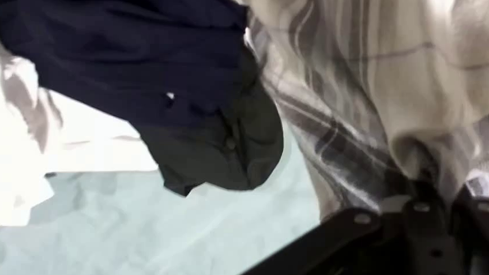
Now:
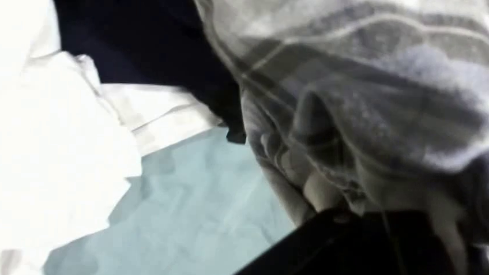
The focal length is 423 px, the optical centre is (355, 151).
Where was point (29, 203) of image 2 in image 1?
out of view
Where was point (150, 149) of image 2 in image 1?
[85, 168]
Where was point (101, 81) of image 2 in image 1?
[39, 85]
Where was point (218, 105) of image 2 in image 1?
[159, 154]
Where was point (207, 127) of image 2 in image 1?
[146, 167]
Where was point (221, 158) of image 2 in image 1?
[165, 200]
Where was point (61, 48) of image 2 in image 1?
out of view
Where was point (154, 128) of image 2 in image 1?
[91, 149]
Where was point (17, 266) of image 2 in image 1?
out of view
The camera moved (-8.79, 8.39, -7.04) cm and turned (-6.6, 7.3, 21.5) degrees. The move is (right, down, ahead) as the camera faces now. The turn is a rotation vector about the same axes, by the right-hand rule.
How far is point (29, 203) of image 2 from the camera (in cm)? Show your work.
Same point in image 1: out of view, so can't triangulate
Depth ≈ 37.1 cm
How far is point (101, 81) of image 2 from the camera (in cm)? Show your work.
Same point in image 1: (39, 85)
Lens distortion: small
With the camera's turn undone = (39, 85) rotated by (6.6, -7.3, -21.5) degrees = (-69, 173)
Disparity in x = -69 - 101 = -170 px
Pixels from centre = -69 - 355 = -424 px
Depth = (focal length × move right - pixels from centre × move ahead) / disparity = (423 × (-8.79) - (-424) × (-7.04)) / (-170) = (-3718.17 - 2984.96) / (-170) = -6703.13 / (-170) = 39.4 cm
